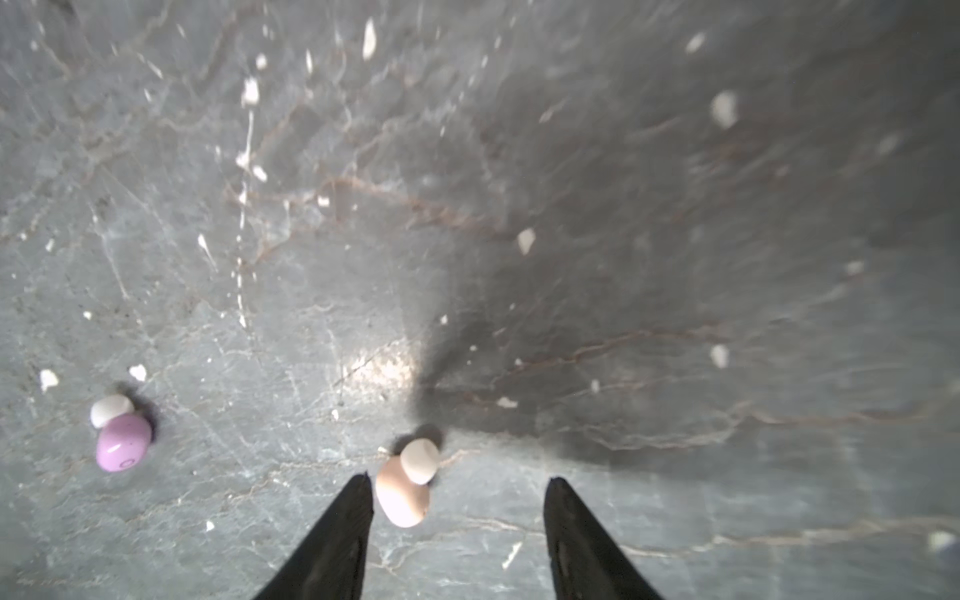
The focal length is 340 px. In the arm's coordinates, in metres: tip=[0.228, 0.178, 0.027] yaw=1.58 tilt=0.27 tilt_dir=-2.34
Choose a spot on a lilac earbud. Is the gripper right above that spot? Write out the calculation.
Lilac earbud: pixel (123, 442)
Spot straight below the gripper: (475, 448)
Gap right in the image ≈ -0.134 m
Gap up in the image ≈ -0.010 m
Image right, in the arm's axes = (cos(yaw), sin(yaw)) = (cos(1.58), sin(1.58)) = (-0.009, 1.000)
Image up, in the arm's axes = (-sin(yaw), cos(yaw)) = (-1.000, -0.009)
Move = gap right × image right + gap up × image up = -0.134 × (-0.009, 1.000) + (-0.010) × (-1.000, -0.009) = (0.011, -0.134) m
Target = tip + move = (0.228, 0.178) + (0.011, -0.134) = (0.239, 0.044) m
Distance to move = √(0.011² + (-0.134)²) = 0.134 m
Lined up (within 0.02 m)? 0.134 ≥ 0.02, so no
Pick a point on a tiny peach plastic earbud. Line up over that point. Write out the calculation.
Tiny peach plastic earbud: pixel (400, 498)
Spot straight below the gripper: (475, 448)
Gap right in the image ≈ -0.023 m
Gap up in the image ≈ -0.013 m
Image right, in the arm's axes = (cos(yaw), sin(yaw)) = (cos(1.58), sin(1.58)) = (-0.009, 1.000)
Image up, in the arm's axes = (-sin(yaw), cos(yaw)) = (-1.000, -0.009)
Move = gap right × image right + gap up × image up = -0.023 × (-0.009, 1.000) + (-0.013) × (-1.000, -0.009) = (0.013, -0.023) m
Target = tip + move = (0.228, 0.178) + (0.013, -0.023) = (0.241, 0.155) m
Distance to move = √(0.013² + (-0.023)²) = 0.026 m
Lined up already (within 0.02 m)? 0.026 ≥ 0.02, so no
